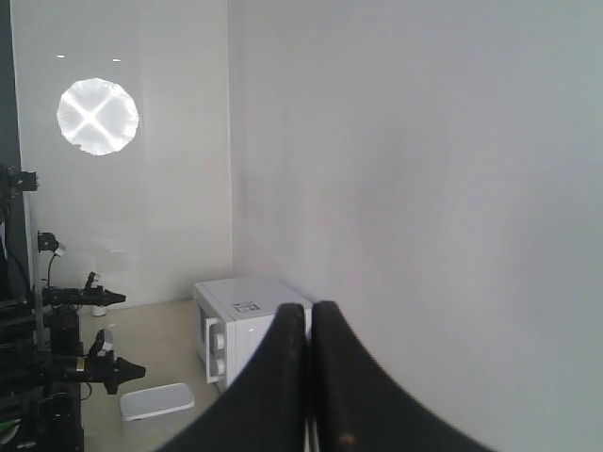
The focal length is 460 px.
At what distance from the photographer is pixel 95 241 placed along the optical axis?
2.028m

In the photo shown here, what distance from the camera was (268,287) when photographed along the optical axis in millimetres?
1598

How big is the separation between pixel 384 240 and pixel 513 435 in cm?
46.8

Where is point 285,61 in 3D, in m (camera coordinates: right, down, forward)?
(-0.051, -0.489, 1.567)

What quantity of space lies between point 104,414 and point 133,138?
114.1 cm

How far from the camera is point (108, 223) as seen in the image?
2.037m

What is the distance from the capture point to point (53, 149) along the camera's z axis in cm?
190.9

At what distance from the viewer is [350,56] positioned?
1.200 m

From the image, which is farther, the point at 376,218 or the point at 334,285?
the point at 334,285

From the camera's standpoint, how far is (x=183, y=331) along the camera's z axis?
1.833m

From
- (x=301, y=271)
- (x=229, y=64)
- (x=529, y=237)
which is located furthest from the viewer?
(x=229, y=64)

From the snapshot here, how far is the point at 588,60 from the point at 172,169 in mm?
1738

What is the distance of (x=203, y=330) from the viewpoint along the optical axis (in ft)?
4.837

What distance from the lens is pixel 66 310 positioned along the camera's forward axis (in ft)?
5.304

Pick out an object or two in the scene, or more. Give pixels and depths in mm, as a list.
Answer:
- white microwave (240,321): 1295 mm
- small white lidded box (156,403): 1228 mm

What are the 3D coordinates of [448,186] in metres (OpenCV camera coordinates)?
(0.290, -0.040, 0.915)

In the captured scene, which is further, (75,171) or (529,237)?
(75,171)

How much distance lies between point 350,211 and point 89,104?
1.287 metres
